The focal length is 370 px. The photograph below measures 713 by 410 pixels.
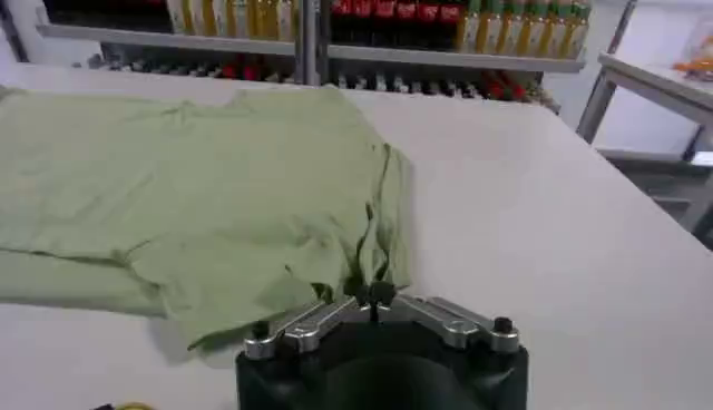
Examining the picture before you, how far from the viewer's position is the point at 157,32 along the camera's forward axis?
1.233m

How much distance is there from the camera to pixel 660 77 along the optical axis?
88.9 centimetres

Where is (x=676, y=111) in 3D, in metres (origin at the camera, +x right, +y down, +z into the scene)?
(0.749, -0.238, 0.865)

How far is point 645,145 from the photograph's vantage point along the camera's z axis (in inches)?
83.25

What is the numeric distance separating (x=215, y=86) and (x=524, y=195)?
503mm

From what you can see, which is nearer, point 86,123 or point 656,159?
point 86,123

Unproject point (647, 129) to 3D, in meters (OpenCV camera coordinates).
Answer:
(1.618, -0.465, 2.058)

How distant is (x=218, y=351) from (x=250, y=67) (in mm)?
1382

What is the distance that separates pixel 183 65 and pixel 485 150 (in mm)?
1453

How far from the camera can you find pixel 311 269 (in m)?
0.242

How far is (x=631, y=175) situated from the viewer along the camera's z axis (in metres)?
2.190

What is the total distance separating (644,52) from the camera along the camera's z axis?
1.824 m

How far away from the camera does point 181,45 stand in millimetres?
1253

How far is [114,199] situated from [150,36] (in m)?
1.203

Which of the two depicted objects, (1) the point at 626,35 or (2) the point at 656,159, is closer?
(1) the point at 626,35

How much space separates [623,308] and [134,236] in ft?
1.163

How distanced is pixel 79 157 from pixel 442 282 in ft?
1.232

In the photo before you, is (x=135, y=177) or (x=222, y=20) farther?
(x=222, y=20)

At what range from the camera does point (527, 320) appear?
0.788ft

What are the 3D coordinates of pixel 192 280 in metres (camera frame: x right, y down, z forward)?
(-0.106, 0.042, 0.230)

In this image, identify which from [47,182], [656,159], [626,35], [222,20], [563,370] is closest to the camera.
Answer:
[563,370]

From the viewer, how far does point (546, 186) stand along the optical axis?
39.5 cm

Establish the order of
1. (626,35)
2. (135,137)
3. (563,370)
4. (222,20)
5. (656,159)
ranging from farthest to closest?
(656,159) → (626,35) → (222,20) → (135,137) → (563,370)
